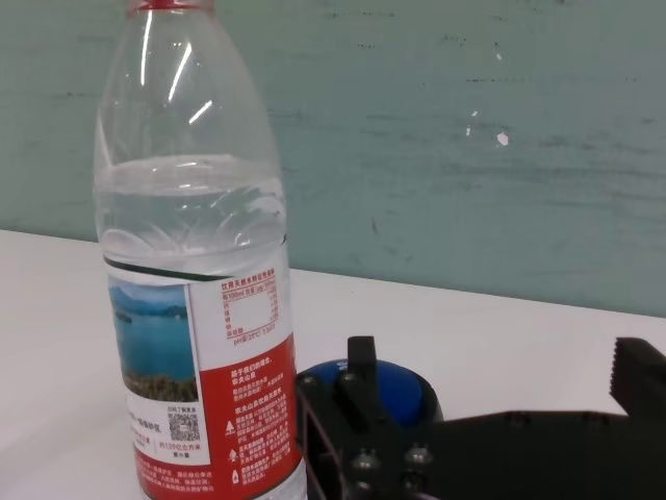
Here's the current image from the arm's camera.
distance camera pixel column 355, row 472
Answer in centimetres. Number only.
10.5
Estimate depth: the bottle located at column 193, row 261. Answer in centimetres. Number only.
19.6
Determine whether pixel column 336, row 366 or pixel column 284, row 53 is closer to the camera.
pixel column 336, row 366
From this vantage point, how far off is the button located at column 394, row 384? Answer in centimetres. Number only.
30.2
